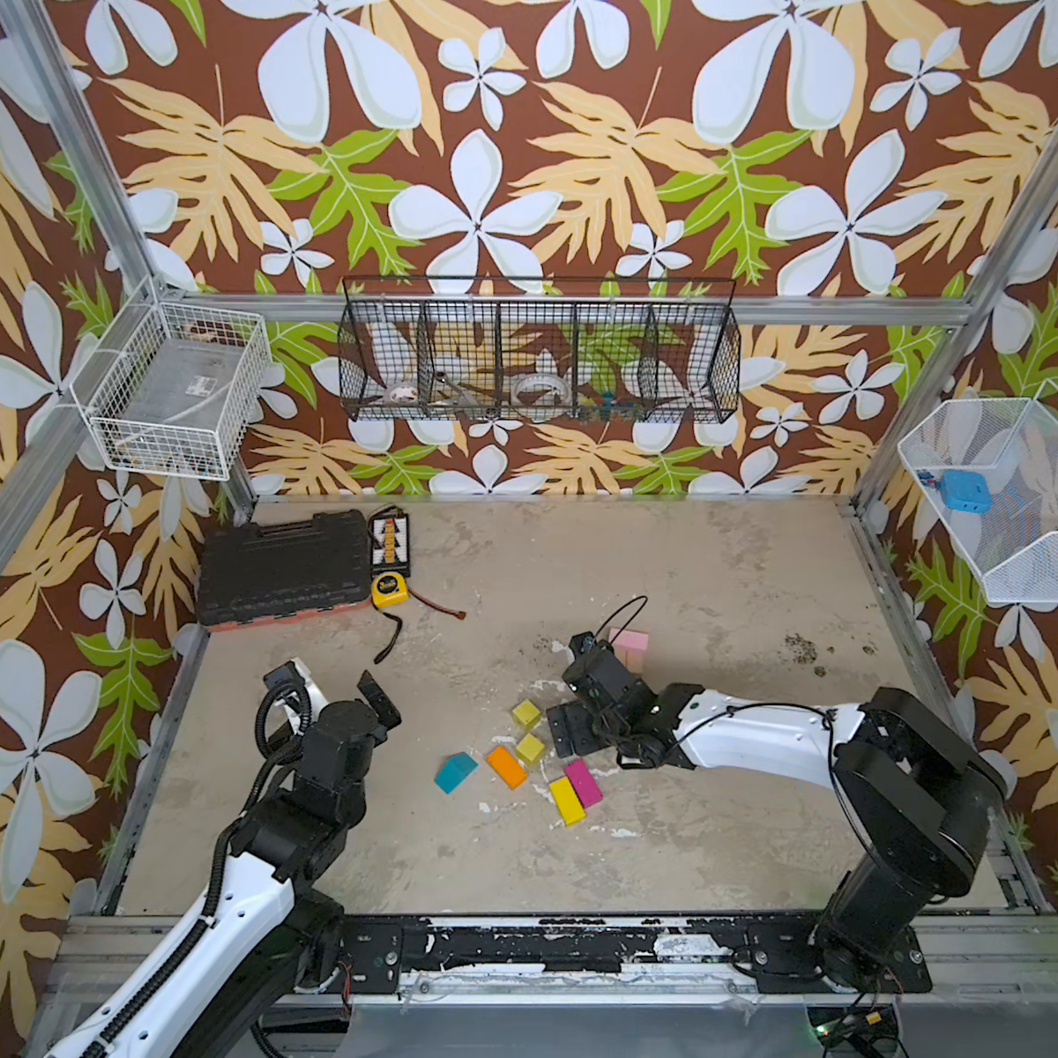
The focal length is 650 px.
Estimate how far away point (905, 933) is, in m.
0.773
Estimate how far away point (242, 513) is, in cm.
125.8
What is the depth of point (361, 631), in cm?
104.8
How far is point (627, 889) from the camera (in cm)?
80.7
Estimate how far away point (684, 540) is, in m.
1.163
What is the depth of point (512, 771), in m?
0.899
